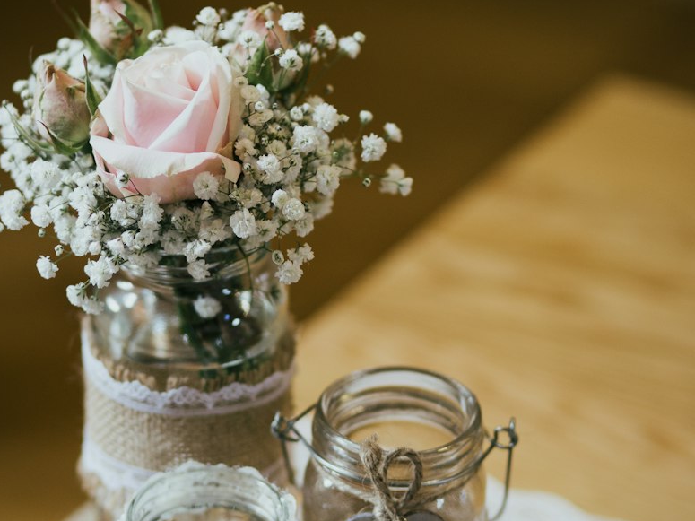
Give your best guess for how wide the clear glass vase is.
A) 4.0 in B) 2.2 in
A) 4.0 in
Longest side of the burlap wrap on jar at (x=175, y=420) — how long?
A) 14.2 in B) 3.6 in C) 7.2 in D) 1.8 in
B) 3.6 in
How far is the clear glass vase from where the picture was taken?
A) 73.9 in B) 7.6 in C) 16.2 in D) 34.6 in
D) 34.6 in
